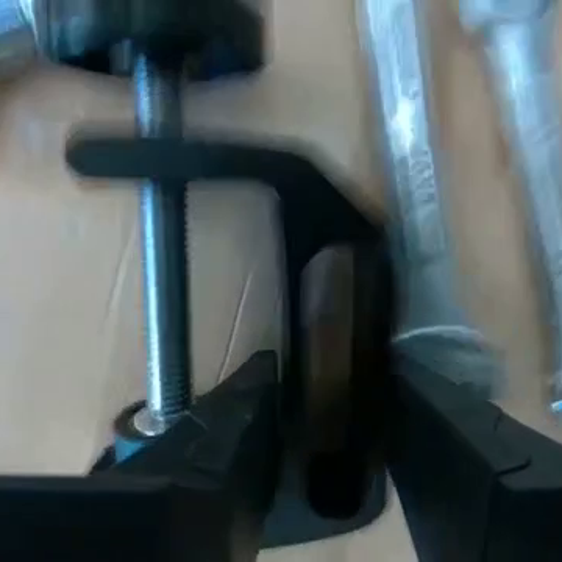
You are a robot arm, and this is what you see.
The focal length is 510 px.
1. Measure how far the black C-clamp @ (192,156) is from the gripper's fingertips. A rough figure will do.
5 cm, roughly.
